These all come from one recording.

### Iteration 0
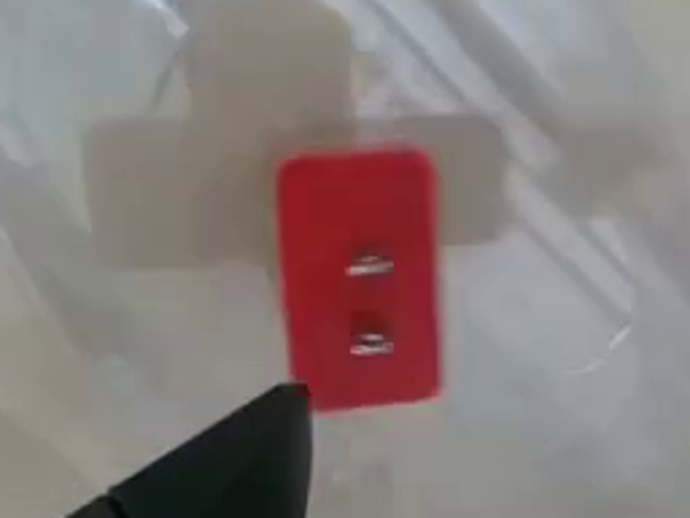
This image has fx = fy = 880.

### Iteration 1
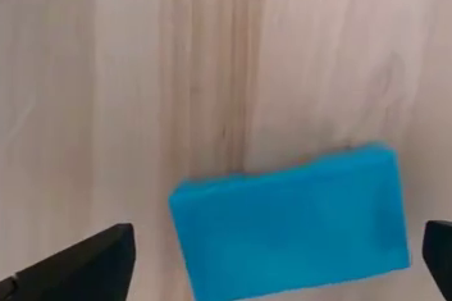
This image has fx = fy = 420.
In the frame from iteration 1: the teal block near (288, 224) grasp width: 3.4 cm
